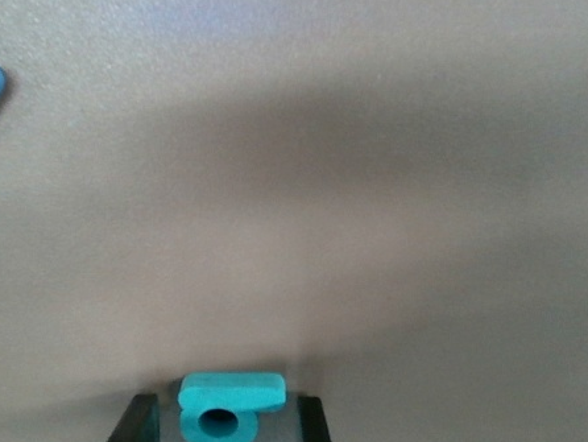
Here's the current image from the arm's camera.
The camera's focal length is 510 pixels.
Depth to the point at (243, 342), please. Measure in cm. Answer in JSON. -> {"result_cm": 15.1}
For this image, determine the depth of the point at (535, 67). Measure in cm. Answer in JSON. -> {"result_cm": 13.5}
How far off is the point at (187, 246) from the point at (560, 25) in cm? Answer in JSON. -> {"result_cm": 11.2}
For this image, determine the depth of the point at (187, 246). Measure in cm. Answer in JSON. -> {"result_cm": 14.2}
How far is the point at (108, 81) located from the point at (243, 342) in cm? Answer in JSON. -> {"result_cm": 8.2}
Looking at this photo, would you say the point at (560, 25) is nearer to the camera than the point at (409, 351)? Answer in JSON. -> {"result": true}
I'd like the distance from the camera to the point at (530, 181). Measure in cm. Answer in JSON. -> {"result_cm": 14.3}
